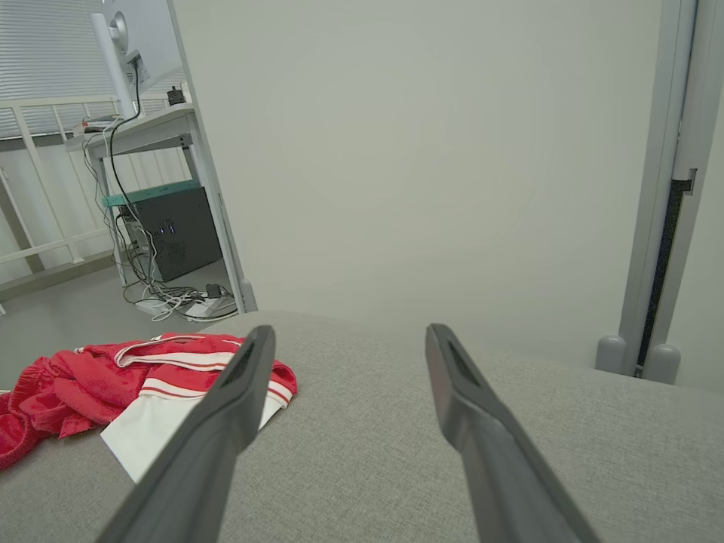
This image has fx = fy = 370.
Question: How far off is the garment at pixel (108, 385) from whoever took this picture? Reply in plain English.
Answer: The garment at pixel (108, 385) lies at roughly 338 mm from the camera.

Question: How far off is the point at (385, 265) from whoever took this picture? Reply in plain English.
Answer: The point at (385, 265) lies at roughly 842 mm from the camera.

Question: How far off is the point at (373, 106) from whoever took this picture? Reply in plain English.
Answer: The point at (373, 106) lies at roughly 731 mm from the camera.

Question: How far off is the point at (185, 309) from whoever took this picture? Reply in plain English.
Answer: The point at (185, 309) lies at roughly 1651 mm from the camera.

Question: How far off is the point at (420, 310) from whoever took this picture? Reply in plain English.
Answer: The point at (420, 310) lies at roughly 825 mm from the camera.

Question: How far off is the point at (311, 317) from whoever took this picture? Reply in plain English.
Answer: The point at (311, 317) lies at roughly 554 mm from the camera.

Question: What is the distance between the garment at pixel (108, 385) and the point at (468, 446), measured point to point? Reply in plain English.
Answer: Between the garment at pixel (108, 385) and the point at (468, 446), the distance is 384 mm.

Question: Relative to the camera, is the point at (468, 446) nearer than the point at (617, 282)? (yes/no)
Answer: Yes

